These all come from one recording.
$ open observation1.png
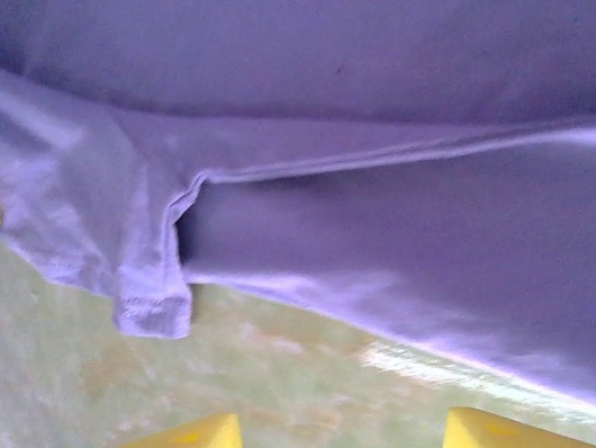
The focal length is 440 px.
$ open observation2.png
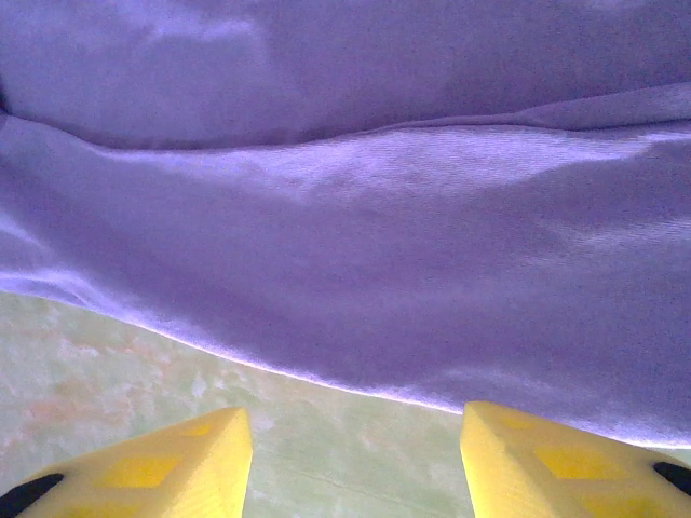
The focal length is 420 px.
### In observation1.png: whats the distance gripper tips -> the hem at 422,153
95mm

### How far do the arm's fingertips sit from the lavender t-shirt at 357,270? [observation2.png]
71mm

